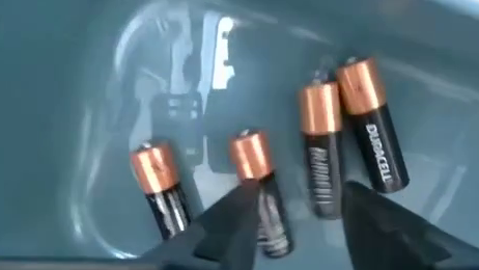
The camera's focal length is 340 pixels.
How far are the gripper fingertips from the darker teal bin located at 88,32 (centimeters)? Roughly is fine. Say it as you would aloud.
nine centimetres
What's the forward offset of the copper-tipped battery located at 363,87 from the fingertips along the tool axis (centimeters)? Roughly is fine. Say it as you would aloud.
one centimetre
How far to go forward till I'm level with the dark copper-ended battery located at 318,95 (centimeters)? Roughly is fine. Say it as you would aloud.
one centimetre
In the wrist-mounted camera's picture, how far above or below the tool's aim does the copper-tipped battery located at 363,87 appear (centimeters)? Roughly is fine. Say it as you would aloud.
three centimetres up
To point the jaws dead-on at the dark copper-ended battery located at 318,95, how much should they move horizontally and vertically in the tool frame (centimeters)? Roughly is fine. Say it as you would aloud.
zero centimetres right, then three centimetres up
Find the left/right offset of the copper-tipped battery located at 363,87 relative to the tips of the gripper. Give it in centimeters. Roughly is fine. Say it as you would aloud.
two centimetres right
